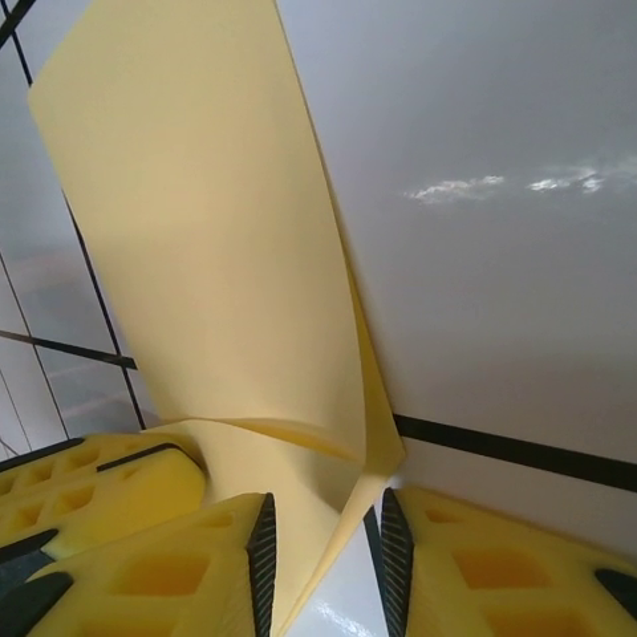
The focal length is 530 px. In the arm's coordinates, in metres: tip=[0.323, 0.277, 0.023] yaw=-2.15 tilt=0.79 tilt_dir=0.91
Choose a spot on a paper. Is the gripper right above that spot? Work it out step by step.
Paper: pixel (169, 109)
Spot straight below the gripper: (365, 491)
Offset right in the image ≈ -0.050 m
Offset up in the image ≈ 0.068 m
Image right, in the arm's axes = (cos(yaw), sin(yaw)) = (cos(-2.15), sin(-2.15)) = (-0.547, -0.837)
Image up, in the arm's axes = (-sin(yaw), cos(yaw)) = (0.837, -0.547)
Move = offset right × image right + offset up × image up = -0.050 × (-0.547, -0.837) + 0.068 × (0.837, -0.547) = (0.084, 0.005) m
Goal = tip + move = (0.323, 0.277) + (0.084, 0.005) = (0.407, 0.282) m
Length of the move = √(0.084² + 0.005²) = 0.084 m
Lined up (within 0.02 m)? 0.084 ≥ 0.02, so no
